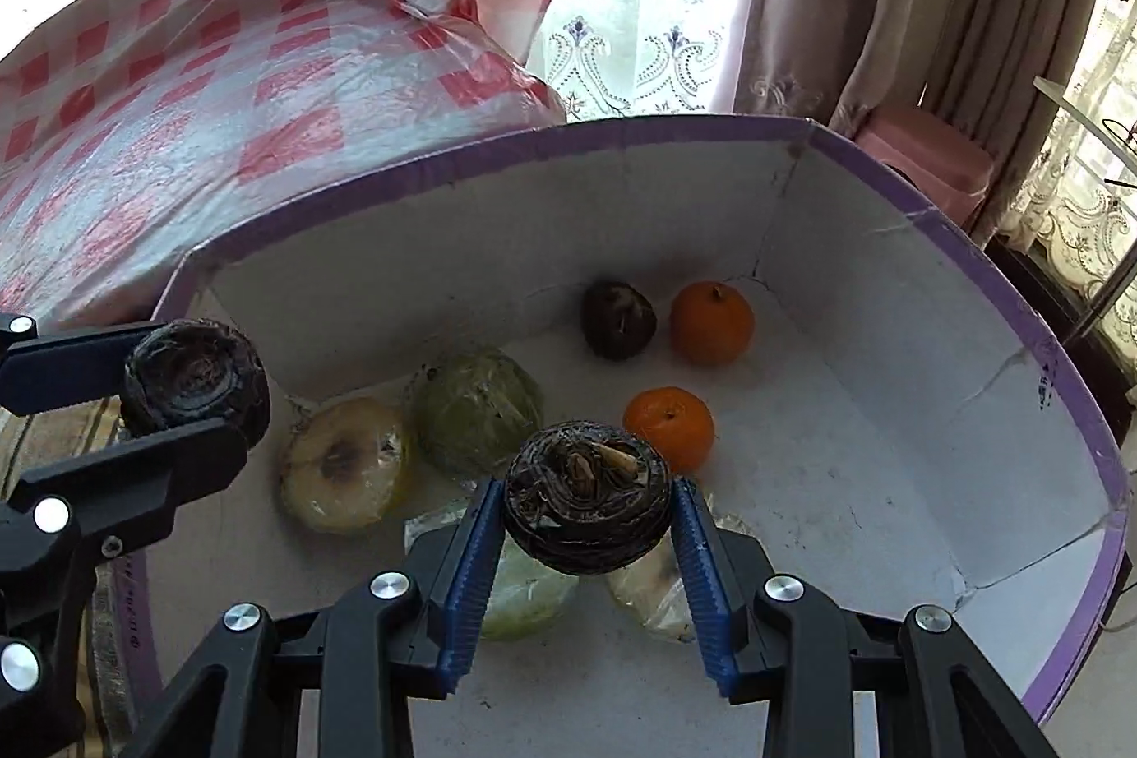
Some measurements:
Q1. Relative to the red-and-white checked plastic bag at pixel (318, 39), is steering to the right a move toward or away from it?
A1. away from

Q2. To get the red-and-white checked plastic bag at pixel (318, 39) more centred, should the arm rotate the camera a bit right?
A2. no

